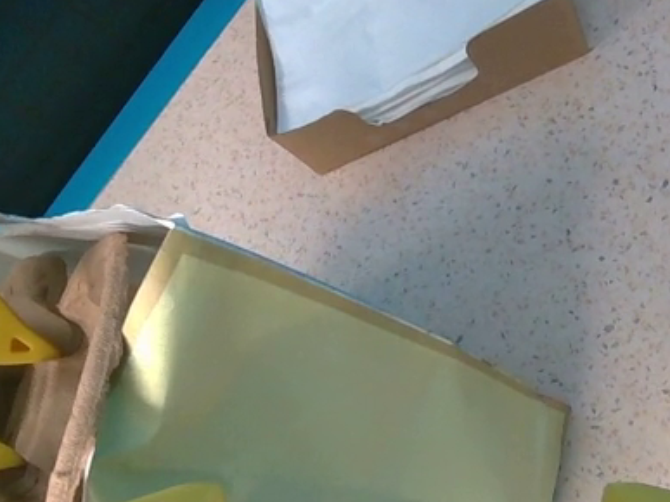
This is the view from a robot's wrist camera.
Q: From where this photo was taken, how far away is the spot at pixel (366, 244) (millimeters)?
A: 452 mm.
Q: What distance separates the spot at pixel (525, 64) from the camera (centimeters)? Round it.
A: 41 cm.
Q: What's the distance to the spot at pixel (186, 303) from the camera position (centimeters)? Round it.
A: 15 cm.
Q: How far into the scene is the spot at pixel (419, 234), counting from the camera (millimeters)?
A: 431 mm.
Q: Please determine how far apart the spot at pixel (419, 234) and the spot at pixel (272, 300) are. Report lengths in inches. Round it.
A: 11 in.
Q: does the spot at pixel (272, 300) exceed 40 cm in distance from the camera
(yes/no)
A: No.
